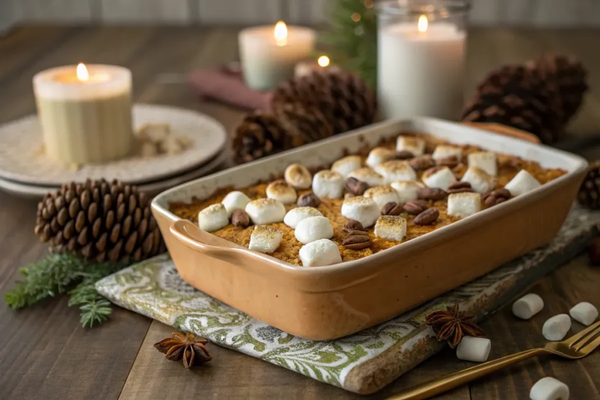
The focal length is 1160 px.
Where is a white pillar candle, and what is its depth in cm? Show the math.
Pixel: (420, 69)
Endpoints: (419, 114), (423, 16)
Size in pixels = √((423 - 419)² + (114 - 16)²) = 98 px
Real size ≈ 8.6 cm
Depth = focal length · real size / size in pixels = 1160 · 8.6 / 98 = 101.8 cm
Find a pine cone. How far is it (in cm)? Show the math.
Pixel: (99, 221)
Endpoints: (37, 211), (159, 232)
Size in pixels = √((159 - 37)² + (232 - 211)²) = 124 px
Real size ≈ 8.3 cm
Depth = focal length · real size / size in pixels = 1160 · 8.3 / 124 = 77.6 cm
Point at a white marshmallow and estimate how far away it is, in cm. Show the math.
Pixel: (320, 253)
Endpoints: (298, 255), (339, 252)
Size in pixels = √((339 - 298)² + (255 - 252)²) = 41 px
Real size ≈ 2.4 cm
Depth = focal length · real size / size in pixels = 1160 · 2.4 / 41 = 67.9 cm
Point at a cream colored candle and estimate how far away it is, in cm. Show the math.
Pixel: (84, 113)
Endpoints: (63, 67), (107, 160)
Size in pixels = √((107 - 63)² + (160 - 67)²) = 103 px
Real size ≈ 8.0 cm
Depth = focal length · real size / size in pixels = 1160 · 8.0 / 103 = 90.1 cm
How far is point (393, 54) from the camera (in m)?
1.011
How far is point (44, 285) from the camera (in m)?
0.758
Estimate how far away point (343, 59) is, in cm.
118.7
